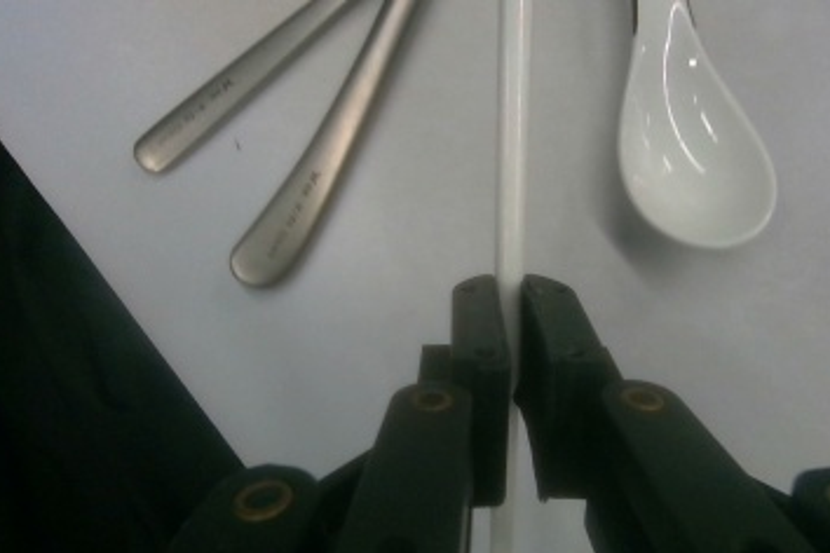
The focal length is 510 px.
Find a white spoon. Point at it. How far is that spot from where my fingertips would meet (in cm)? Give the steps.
Where the fingertips would meet: at (503, 311), depth ≈ 11.2 cm
White spoon: at (697, 169), depth ≈ 14.3 cm
Ahead = object depth - fingertip depth = 14.3 - 11.2 = 3.1 cm
Right of the fingertips ≈ 5.7 cm
Down from the fingertips ≈ -3.8 cm
Total distance = √(ahead² + right² + down²) = √(3.1² + 5.7² + (-3.8)²) = 7.5 cm
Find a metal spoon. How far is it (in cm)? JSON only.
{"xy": [273, 242], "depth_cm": 15.3}
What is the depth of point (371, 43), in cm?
15.6
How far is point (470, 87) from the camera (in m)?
0.160
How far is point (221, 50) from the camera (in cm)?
16.0
